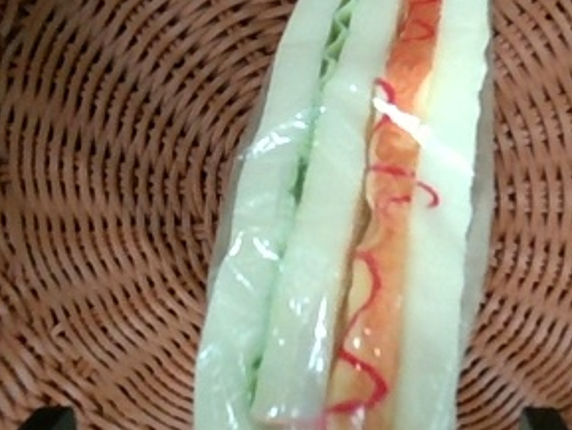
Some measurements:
Prompt: How far off is pixel (491, 308) from whoever took this picture in m? Tell me briefly.
Response: Measured from the camera, pixel (491, 308) is 0.253 m away.

Prompt: How far off is pixel (226, 46) from whoever took this picture in m? Tell me briefly.
Response: Measured from the camera, pixel (226, 46) is 0.245 m away.

Prompt: How far off is pixel (549, 357) from whoever took this picture in m? Tell me briefly.
Response: Measured from the camera, pixel (549, 357) is 0.253 m away.

Prompt: How far off is pixel (355, 157) from whoever took this picture in m? Tell me briefly.
Response: Measured from the camera, pixel (355, 157) is 0.173 m away.

Prompt: How far off is pixel (456, 60) from whoever took this picture in m? Tell me briefly.
Response: Measured from the camera, pixel (456, 60) is 0.180 m away.

Prompt: How far off is pixel (117, 102) from whoever took this picture in m? Tell me briefly.
Response: Measured from the camera, pixel (117, 102) is 0.254 m away.

Prompt: Tell me if pixel (388, 228) is beyond 0.07 m from the camera. Reply YES or NO.
Response: YES.

